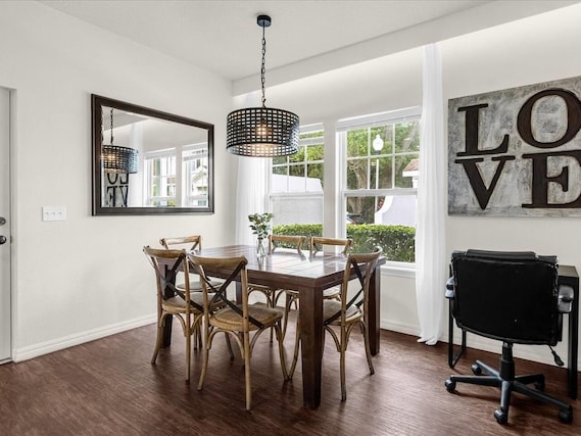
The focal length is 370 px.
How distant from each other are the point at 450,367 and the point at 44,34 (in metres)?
4.21

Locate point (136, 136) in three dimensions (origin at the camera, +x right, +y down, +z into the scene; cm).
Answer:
(-156, -83, 375)

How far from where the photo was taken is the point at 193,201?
4.43m

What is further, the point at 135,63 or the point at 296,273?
the point at 135,63

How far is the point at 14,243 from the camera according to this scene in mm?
2963

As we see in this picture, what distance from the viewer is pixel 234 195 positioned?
4.89 meters

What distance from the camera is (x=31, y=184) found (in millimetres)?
3012

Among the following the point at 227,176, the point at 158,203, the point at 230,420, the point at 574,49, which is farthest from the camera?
the point at 227,176

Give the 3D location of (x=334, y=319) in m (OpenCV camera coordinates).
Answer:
(0.30, 0.68, 2.45)

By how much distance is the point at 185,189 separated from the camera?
14.2 ft

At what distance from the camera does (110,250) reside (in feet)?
11.8

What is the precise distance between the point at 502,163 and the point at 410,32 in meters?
1.47

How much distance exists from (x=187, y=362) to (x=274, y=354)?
765mm

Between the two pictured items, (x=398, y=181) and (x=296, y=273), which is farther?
(x=398, y=181)

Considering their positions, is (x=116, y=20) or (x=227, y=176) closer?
(x=116, y=20)

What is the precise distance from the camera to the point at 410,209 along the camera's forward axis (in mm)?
3687

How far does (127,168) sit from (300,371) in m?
2.54

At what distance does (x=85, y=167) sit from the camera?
3.37 meters

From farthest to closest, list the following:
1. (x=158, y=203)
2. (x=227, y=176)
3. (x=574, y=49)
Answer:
1. (x=227, y=176)
2. (x=158, y=203)
3. (x=574, y=49)

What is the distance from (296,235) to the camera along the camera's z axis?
181 inches

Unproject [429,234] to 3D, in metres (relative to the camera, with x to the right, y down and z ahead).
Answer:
(1.26, 0.15, 3.30)

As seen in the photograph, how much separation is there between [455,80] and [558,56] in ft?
2.45

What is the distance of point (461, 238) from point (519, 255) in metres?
1.22
